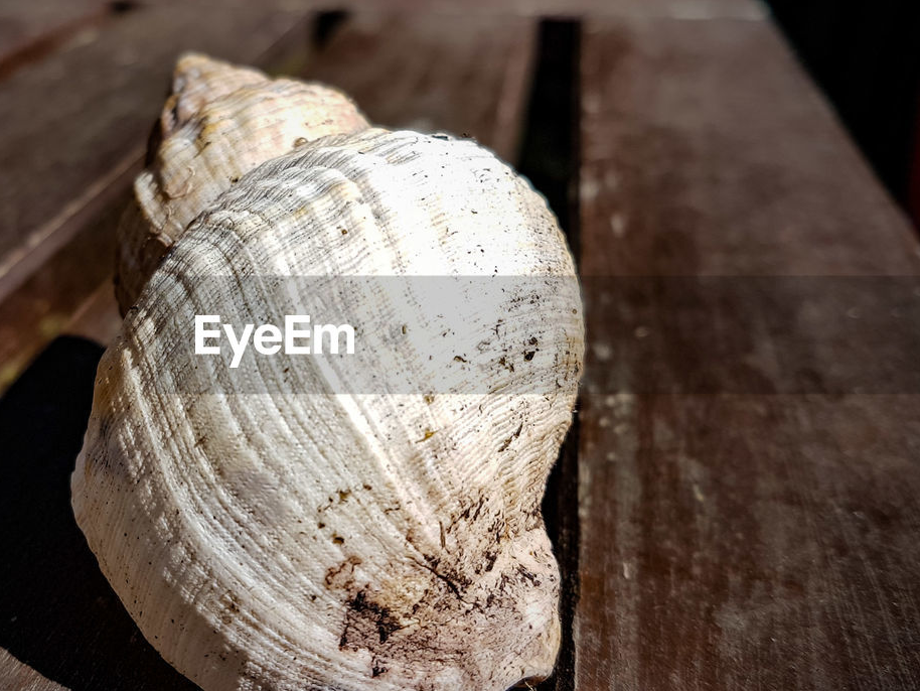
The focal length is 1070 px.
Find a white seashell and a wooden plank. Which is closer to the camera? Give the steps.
White seashell: at (345, 455), depth ≈ 10.1 cm
Wooden plank: at (435, 71), depth ≈ 25.6 cm
Depths: 10.1 < 25.6
Answer: white seashell
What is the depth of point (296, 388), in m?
0.100
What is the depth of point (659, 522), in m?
0.128
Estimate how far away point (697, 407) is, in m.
0.146
